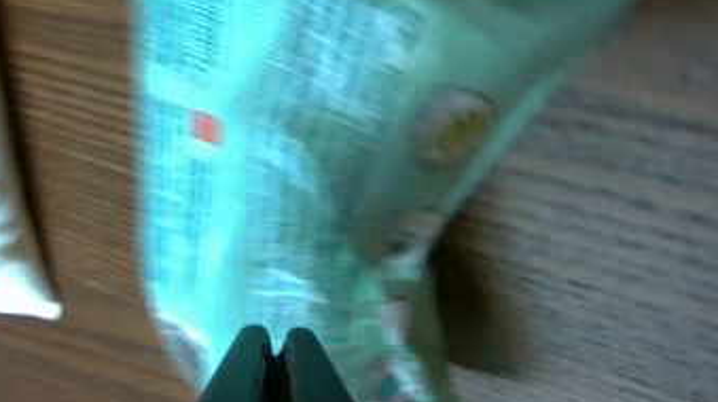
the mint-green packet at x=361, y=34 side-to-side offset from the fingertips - Right 1.3 centimeters.
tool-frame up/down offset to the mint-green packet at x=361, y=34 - Up 4.0 centimeters.
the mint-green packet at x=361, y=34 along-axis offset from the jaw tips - 2.2 centimeters.
